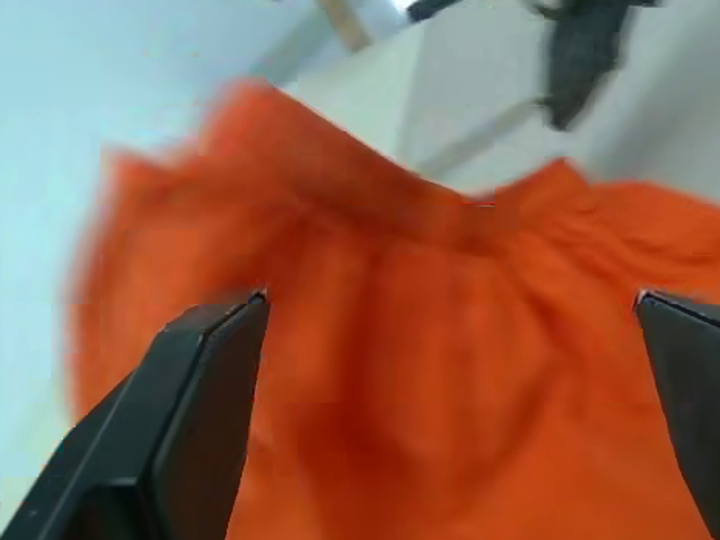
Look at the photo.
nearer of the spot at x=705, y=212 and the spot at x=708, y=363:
The spot at x=708, y=363.
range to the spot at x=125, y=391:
0.072 m.
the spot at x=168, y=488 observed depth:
0.064 m.
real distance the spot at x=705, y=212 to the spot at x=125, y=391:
0.302 m.
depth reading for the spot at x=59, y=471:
0.064 m.
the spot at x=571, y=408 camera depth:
0.262 m.
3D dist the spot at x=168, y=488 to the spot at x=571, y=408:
0.230 m.
